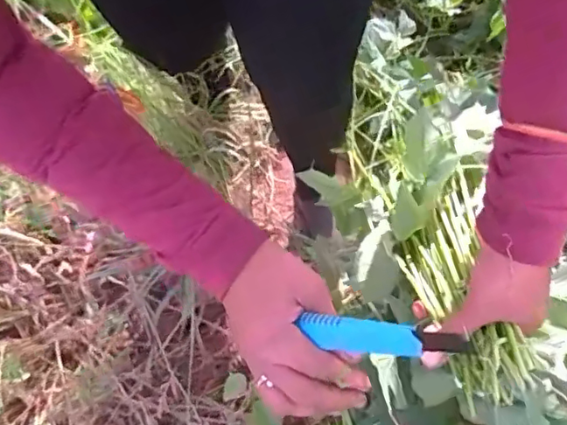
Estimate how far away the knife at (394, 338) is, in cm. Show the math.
Edges: (295, 325), (470, 347)
Physical span across the view: about 11.7 cm
Span in the image = sqrt((470 - 295)^2 + (347 - 325)^2) = 176 px
Focal length: about 570 px
Distance = focal length * physical span / span in the image = 570 * 11.7 / 176 = 37.9 cm
